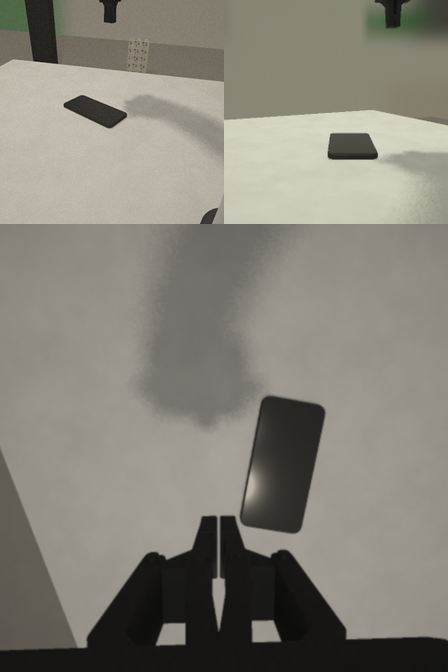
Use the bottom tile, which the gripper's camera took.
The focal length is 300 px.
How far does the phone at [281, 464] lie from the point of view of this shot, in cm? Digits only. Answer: 32.9
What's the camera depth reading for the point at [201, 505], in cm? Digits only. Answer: 34.2
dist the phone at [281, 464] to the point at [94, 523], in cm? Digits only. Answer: 22.2
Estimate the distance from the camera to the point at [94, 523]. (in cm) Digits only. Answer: 34.4
